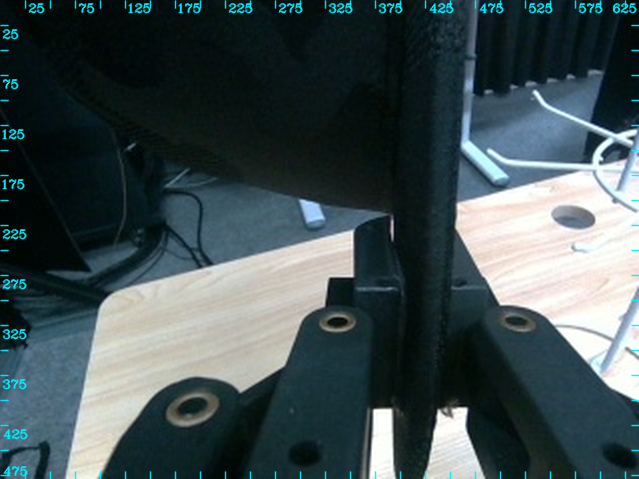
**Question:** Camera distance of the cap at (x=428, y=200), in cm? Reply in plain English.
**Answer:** Along the camera's viewing axis, the cap at (x=428, y=200) is 6.6 centimetres out.

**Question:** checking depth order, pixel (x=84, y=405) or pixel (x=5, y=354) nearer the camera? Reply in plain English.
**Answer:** Comparing pixel (x=84, y=405) with pixel (x=5, y=354), the nearer to the camera is pixel (x=84, y=405).

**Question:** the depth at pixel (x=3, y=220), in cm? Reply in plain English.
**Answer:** In this image, the depth of pixel (x=3, y=220) is roughly 129.4 centimetres.

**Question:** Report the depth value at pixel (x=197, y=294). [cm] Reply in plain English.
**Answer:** The depth at pixel (x=197, y=294) is 47.9 centimetres.

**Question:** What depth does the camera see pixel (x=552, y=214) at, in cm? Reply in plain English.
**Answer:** Pixel (x=552, y=214) has a depth from the camera of 50.2 centimetres.

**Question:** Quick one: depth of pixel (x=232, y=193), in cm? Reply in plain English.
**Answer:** The distance between the lens and pixel (x=232, y=193) is 180.3 centimetres.

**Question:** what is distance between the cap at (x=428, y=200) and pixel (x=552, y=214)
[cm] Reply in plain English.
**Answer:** Measured in 3D, the distance from the cap at (x=428, y=200) to pixel (x=552, y=214) is 51.2 centimetres.

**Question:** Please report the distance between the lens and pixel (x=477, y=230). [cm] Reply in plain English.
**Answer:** From the lens, pixel (x=477, y=230) is about 49.7 centimetres away.

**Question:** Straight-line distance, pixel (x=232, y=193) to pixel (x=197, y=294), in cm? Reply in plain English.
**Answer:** The Euclidean distance from pixel (x=232, y=193) to pixel (x=197, y=294) measures 136.5 centimetres.

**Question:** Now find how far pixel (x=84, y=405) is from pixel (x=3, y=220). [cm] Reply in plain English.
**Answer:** As the crow flies, pixel (x=3, y=220) to pixel (x=84, y=405) is 115.2 centimetres.

